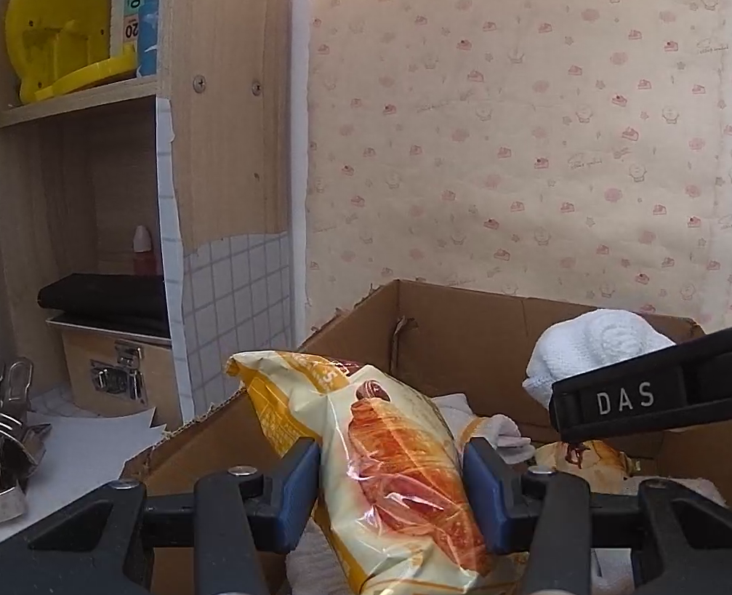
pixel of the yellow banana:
not in frame
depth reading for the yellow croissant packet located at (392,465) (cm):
12.7
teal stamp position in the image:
not found
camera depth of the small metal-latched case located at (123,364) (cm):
37.9
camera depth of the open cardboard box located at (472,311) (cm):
37.1
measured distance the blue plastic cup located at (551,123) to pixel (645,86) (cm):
not found
